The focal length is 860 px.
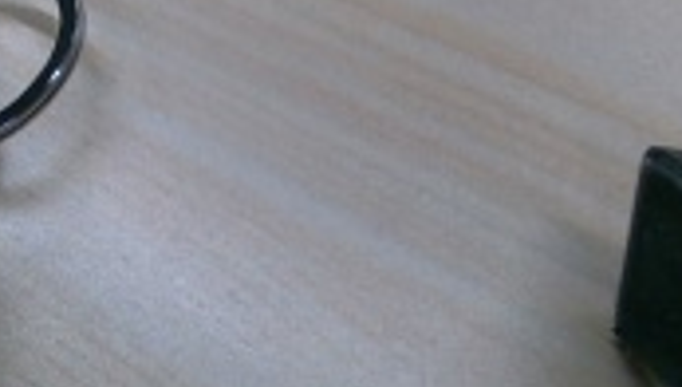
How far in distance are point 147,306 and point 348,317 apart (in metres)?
0.024

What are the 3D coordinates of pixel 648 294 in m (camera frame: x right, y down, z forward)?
(0.030, 0.010, 0.091)

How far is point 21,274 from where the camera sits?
0.101m

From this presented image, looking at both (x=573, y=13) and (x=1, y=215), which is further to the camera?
(x=573, y=13)

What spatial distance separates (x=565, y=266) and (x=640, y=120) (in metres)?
0.025

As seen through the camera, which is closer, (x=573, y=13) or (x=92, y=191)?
(x=92, y=191)

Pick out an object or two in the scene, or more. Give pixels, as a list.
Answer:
- loose split ring (5,45)

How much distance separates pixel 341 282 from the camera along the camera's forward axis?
0.106m

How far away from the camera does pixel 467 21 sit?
4.91 inches

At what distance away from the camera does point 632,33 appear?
0.127 m

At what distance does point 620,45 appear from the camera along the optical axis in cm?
12.6

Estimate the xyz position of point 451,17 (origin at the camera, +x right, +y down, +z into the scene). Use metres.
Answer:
(0.015, -0.025, 0.125)

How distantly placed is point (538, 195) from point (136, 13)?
0.195 feet

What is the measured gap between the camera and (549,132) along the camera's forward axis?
119 millimetres

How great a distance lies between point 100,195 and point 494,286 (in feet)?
0.164

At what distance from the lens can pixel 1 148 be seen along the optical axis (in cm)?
10.7

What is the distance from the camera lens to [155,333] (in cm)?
10.0
